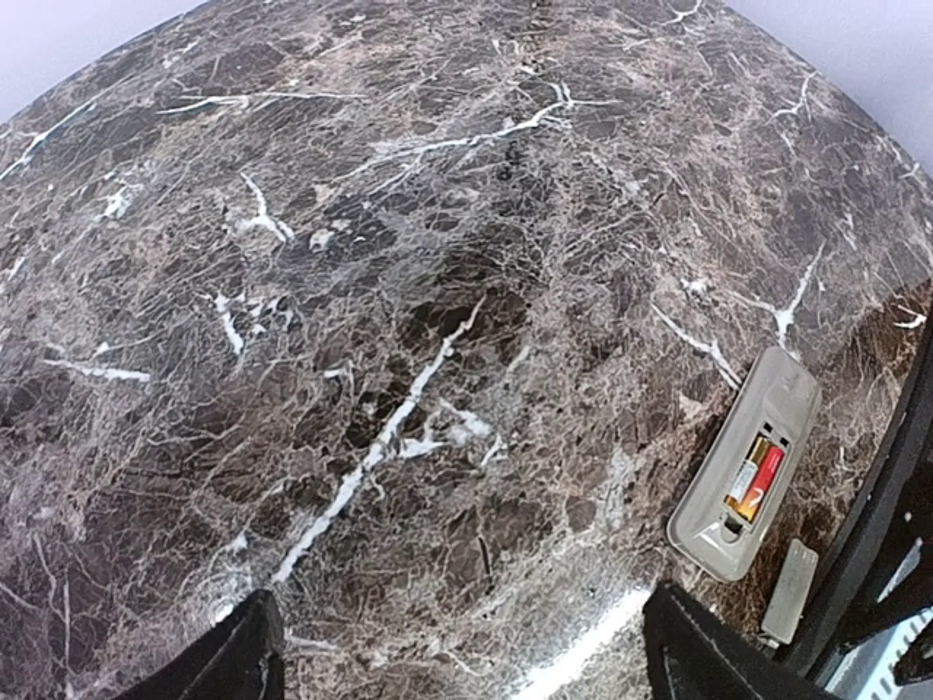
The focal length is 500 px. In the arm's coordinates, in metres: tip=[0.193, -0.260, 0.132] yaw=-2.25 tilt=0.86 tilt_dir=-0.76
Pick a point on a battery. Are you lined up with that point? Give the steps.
Battery: pixel (760, 487)
Going straight down, the gripper lands at: (437, 592)
Gap right in the image ≈ 0.158 m
Gap up in the image ≈ 0.036 m
Image right, in the arm's axes = (cos(yaw), sin(yaw)) = (cos(-2.25), sin(-2.25)) = (-0.628, -0.778)
Image up, in the arm's axes = (-sin(yaw), cos(yaw)) = (0.778, -0.628)
Move = gap right * image right + gap up * image up = 0.158 * (-0.628, -0.778) + 0.036 * (0.778, -0.628) = (-0.071, -0.146) m
Goal = tip + move = (0.193, -0.260) + (-0.071, -0.146) = (0.122, -0.406) m
Distance to move = sqrt((-0.071)^2 + (-0.146)^2) = 0.162 m
Lined up (within 0.02 m)? 0.162 >= 0.02, so no
